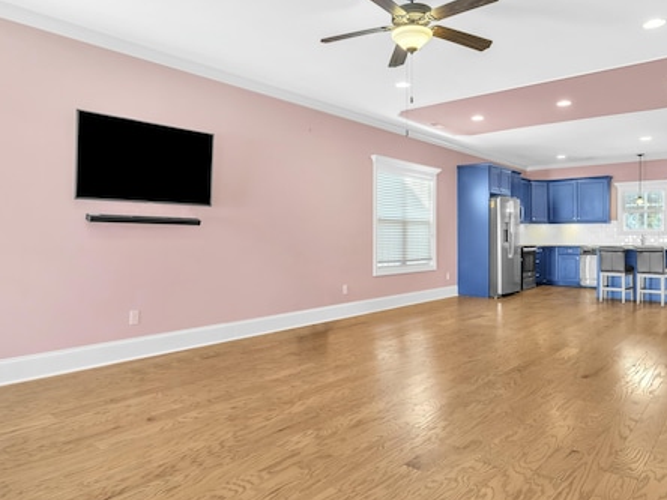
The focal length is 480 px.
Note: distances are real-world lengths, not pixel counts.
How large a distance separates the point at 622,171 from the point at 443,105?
5.93 meters

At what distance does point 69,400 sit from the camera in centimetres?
327

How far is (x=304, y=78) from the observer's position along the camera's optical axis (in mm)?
5055

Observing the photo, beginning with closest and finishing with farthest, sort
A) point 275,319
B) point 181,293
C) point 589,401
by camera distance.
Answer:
1. point 589,401
2. point 181,293
3. point 275,319

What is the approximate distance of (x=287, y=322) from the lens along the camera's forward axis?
5.57m

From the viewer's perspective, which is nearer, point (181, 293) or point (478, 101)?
point (181, 293)

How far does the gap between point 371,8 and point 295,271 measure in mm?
3077

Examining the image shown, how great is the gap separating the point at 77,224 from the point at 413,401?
297cm

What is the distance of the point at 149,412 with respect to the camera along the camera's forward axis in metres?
3.04

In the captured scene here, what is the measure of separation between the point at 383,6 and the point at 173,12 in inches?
67.8

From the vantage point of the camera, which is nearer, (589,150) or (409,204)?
(409,204)

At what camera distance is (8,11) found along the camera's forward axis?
353cm

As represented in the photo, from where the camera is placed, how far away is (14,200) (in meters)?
3.59

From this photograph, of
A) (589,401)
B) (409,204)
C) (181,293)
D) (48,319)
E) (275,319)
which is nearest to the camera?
(589,401)

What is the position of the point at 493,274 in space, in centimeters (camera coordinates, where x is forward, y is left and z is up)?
(821, -278, -42)

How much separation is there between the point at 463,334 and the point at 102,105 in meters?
4.18

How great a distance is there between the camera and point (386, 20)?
3685 mm

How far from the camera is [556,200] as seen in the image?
413 inches

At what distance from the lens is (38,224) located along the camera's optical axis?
3.71 metres

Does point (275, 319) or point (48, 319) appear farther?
point (275, 319)

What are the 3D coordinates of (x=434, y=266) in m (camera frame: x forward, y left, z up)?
(7.91, -1.70, -0.27)

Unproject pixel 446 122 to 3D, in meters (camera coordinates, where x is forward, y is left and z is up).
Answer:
(6.96, -1.68, 1.89)

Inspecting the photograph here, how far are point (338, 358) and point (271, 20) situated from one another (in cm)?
287
